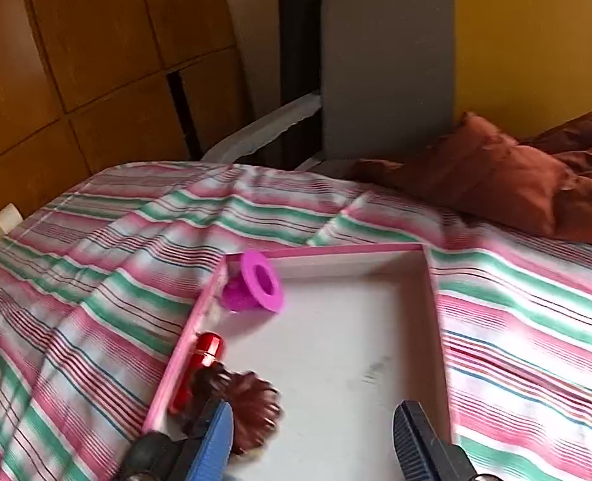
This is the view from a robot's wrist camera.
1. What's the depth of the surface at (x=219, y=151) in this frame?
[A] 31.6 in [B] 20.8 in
A
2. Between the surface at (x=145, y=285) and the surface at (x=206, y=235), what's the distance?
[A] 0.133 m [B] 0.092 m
B
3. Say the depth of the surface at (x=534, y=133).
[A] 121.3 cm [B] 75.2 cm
B
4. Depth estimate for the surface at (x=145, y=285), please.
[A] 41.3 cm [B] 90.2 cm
A
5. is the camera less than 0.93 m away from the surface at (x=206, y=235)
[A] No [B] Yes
B
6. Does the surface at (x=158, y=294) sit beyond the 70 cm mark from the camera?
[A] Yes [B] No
B
